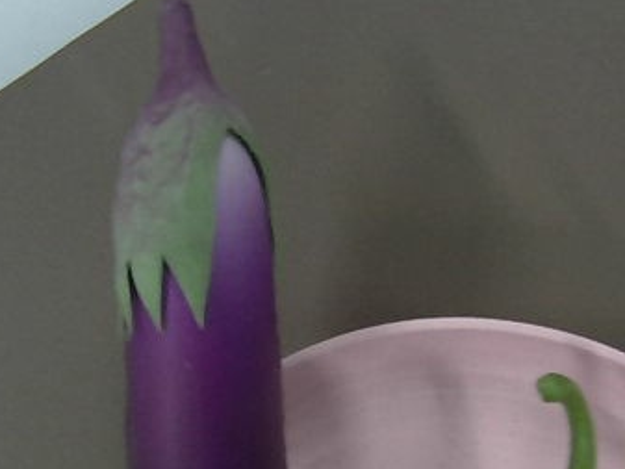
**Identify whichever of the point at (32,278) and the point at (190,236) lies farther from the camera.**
the point at (32,278)

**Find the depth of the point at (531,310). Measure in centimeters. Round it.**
It's about 24 cm away.

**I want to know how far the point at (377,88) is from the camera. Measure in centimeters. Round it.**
The camera is 26 cm from the point at (377,88).

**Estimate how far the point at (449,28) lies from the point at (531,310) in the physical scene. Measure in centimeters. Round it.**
They're about 9 cm apart.

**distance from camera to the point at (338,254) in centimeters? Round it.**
Depth: 26 cm.

